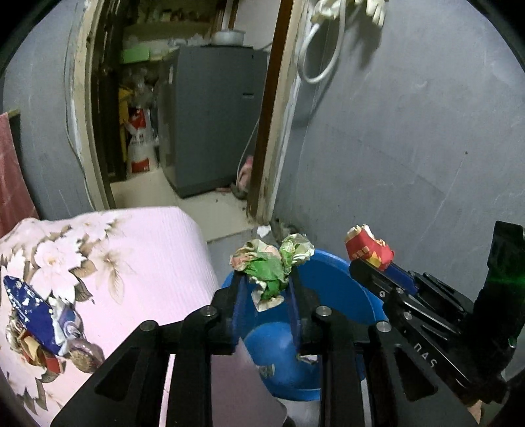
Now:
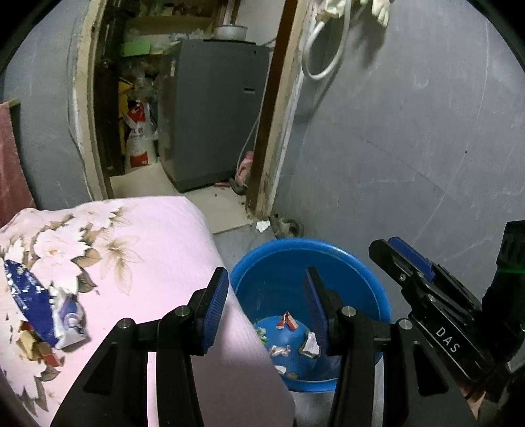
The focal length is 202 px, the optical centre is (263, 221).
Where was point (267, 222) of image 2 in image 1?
[268, 227]
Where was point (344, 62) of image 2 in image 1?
[340, 65]
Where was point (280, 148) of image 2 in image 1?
[279, 153]
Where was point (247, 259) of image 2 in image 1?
hidden
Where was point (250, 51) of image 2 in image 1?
[248, 56]
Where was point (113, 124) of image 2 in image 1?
[114, 131]
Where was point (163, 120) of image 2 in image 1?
[164, 126]
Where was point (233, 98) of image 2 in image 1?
[231, 103]
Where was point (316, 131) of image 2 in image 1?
[315, 135]
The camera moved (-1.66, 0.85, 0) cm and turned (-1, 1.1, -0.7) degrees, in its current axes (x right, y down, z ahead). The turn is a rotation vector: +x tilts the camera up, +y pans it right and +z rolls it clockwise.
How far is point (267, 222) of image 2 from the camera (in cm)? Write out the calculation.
Same point in image 1: (268, 227)
Lens distortion: small
Without the rotation = (268, 227) rotated by (1, -1.1, 0.7) degrees = (264, 224)
Disparity in x = 264 - 267 = -3 px, too small to triangulate
Depth by eye ≈ 101.9 cm
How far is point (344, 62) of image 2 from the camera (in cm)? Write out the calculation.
Same point in image 1: (340, 65)
Lens distortion: too large to triangulate
Depth by eye ≈ 52.5 cm
